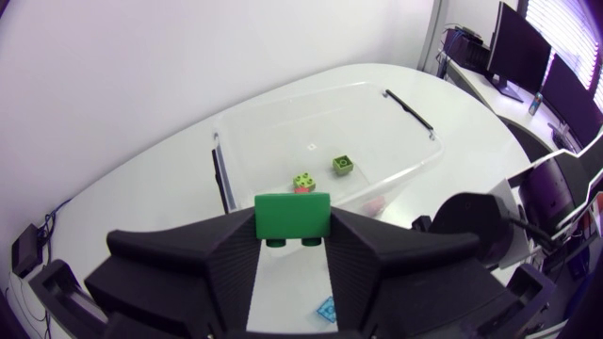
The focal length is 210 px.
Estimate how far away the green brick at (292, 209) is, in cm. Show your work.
Real span ~ 2.1 cm
Edges: (292, 193), (293, 239)
Span in the image = sqrt((293 - 292)**2 + (239 - 193)**2) = 46 px
Distance = focal length * real span / span in the image = 210 * 2.1 / 46 = 9.6 cm
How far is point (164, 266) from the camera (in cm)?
3.8
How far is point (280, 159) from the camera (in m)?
0.37
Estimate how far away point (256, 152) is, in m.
0.34
